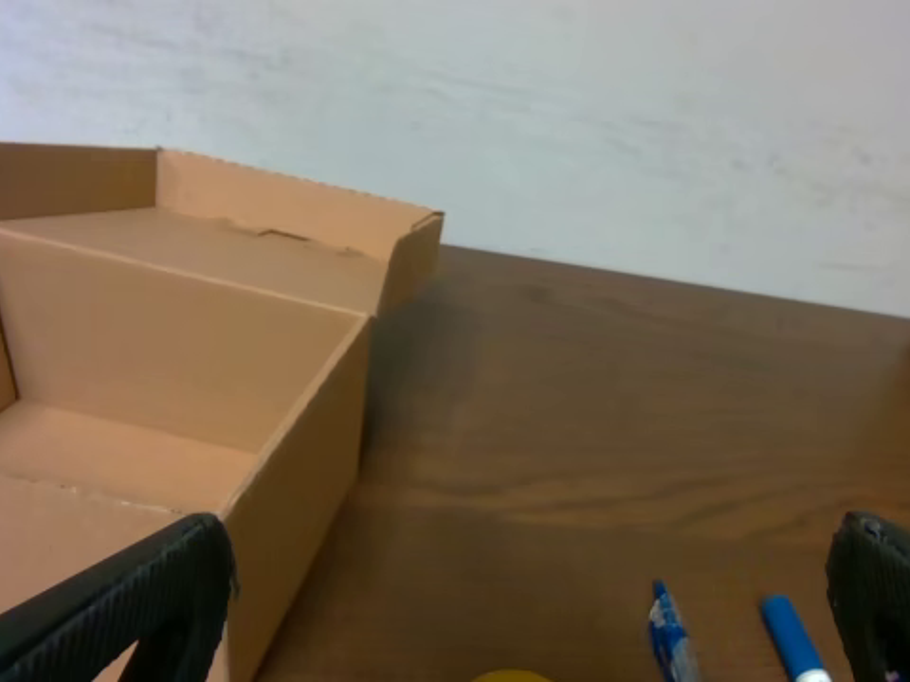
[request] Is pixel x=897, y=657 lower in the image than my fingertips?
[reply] yes
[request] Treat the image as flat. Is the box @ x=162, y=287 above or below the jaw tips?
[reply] above
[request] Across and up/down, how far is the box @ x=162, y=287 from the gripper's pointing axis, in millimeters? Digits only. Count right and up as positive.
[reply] (-172, -27)
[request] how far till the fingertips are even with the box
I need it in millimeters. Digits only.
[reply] 198
